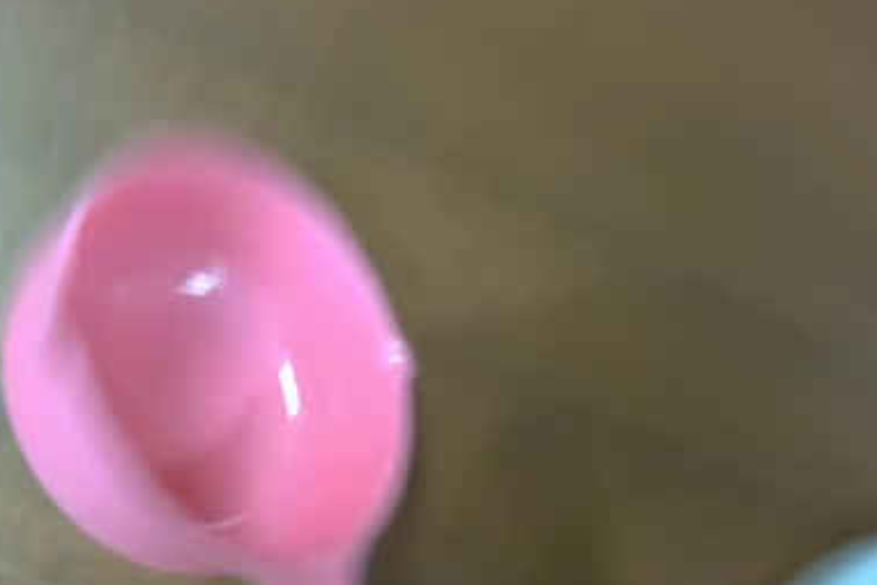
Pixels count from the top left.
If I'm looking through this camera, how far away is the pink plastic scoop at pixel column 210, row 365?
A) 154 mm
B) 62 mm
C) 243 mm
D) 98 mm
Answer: A
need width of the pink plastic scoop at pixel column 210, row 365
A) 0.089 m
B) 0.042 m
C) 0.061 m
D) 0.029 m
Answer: A
